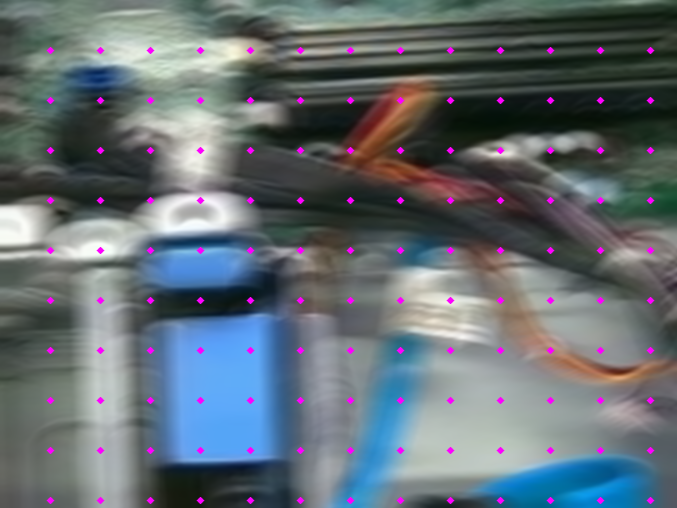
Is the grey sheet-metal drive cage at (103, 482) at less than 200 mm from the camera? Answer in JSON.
{"estimate": true}

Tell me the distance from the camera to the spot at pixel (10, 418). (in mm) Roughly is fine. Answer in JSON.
{"estimate_mm": 307}

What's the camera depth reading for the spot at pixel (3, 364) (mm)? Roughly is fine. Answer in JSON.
{"estimate_mm": 309}

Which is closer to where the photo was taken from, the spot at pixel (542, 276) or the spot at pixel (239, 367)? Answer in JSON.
{"estimate": "spot at pixel (239, 367)"}

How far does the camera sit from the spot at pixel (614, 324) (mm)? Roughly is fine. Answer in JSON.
{"estimate_mm": 323}

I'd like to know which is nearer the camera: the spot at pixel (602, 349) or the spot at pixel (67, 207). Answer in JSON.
{"estimate": "spot at pixel (67, 207)"}

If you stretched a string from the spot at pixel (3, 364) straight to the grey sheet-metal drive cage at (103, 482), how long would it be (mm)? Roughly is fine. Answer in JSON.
{"estimate_mm": 161}

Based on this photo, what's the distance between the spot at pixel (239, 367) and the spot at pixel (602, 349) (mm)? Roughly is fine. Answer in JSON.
{"estimate_mm": 187}

